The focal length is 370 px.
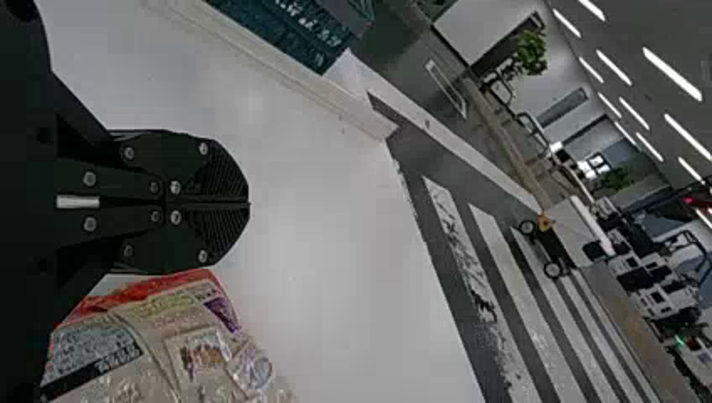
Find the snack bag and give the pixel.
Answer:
(168, 348)

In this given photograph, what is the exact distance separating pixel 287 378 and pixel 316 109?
0.45 meters

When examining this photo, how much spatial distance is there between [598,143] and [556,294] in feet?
38.05

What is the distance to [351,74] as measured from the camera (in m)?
0.91

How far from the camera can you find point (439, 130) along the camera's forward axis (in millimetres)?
4310

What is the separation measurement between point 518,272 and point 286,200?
3415 millimetres

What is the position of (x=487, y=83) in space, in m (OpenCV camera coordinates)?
(3.034, -2.815, 8.750)

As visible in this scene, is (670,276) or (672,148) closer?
(670,276)

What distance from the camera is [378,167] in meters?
0.69

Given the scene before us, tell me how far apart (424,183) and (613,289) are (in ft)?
18.78

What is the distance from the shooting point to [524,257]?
12.741 feet

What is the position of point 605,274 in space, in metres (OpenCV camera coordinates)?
(4.552, 1.397, 6.761)

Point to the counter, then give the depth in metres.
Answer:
(328, 269), 0.428 metres

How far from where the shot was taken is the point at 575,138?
13.18 m

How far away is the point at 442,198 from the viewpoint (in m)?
3.09

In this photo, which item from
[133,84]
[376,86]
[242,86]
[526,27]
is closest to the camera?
[133,84]

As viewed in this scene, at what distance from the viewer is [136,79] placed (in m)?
0.38

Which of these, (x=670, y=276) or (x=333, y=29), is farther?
(x=670, y=276)

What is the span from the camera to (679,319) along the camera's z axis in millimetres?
7634
